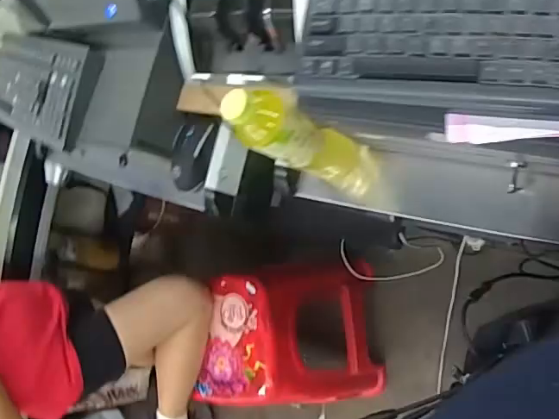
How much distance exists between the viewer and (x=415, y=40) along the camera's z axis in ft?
1.344

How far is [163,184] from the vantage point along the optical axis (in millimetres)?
813

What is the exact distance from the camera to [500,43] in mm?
365

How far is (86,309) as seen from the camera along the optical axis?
1624 mm

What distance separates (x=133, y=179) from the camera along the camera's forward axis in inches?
32.87

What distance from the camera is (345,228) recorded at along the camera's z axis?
53.58 inches

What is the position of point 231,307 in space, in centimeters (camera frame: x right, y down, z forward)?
(-11.3, 21.5, 117.5)

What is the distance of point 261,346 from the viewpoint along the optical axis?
113.1 cm

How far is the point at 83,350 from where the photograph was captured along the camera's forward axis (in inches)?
65.09

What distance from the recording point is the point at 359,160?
0.678m

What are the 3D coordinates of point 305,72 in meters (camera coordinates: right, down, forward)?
(0.021, -0.121, 0.465)

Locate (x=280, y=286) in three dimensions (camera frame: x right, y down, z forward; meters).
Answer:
(-0.002, 0.200, 1.387)
